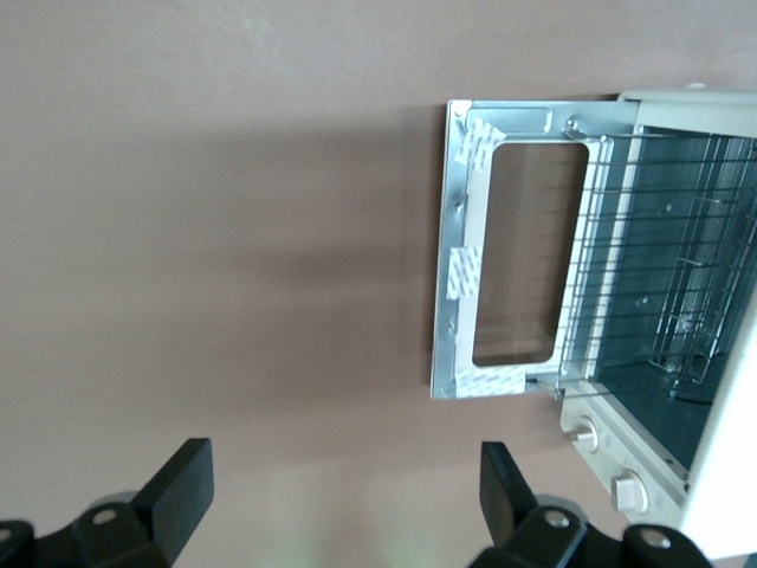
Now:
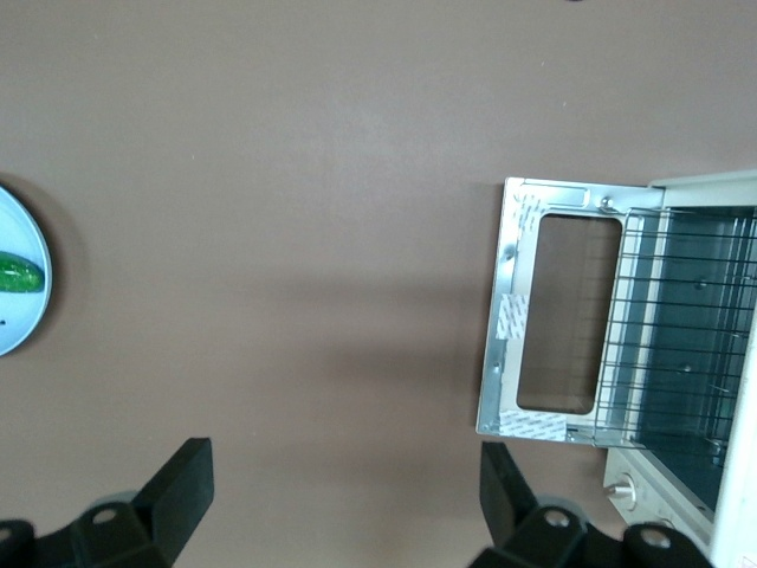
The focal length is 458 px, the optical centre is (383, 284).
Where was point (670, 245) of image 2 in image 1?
[640, 174]
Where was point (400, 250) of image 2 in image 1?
[319, 203]
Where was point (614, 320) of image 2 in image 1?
[576, 263]
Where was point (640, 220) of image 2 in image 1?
[609, 145]
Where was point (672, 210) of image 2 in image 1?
[646, 129]
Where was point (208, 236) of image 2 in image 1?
[50, 212]
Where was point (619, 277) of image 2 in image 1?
[583, 215]
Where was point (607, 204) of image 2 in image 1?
[572, 126]
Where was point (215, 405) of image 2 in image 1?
[120, 413]
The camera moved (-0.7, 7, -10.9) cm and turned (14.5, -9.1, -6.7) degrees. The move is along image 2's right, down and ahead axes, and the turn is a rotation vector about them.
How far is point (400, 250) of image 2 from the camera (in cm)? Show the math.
Match in image 1: (319, 203)
Lens distortion: small
With the camera's turn undone = (319, 203) rotated by (-14.5, 9.1, 6.7) degrees = (396, 317)
Parallax in y = 317 − 250 = 67 px
Pixels from centre = 317 − 284 = 33 px
Depth = (focal length × move down − pixels from centre × move ahead) ÷ parallax = (458 × 7 − 33 × (-10.9)) ÷ 67 = (3206 − (-359.7)) ÷ 67 = 3565.7 ÷ 67 = 53.2 cm
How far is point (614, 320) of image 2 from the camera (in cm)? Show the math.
Match in image 1: (576, 263)
Lens distortion: small
With the camera's turn undone = (576, 263) rotated by (-14.5, 9.1, 6.7) degrees = (670, 414)
Parallax in y = 414 − 320 = 94 px
Pixels from centre = 414 − 284 = 130 px
Depth = (focal length × move down − pixels from centre × move ahead) ÷ parallax = (458 × 7 − 130 × (-10.9)) ÷ 94 = (3206 − (-1417)) ÷ 94 = 4623 ÷ 94 = 49.2 cm
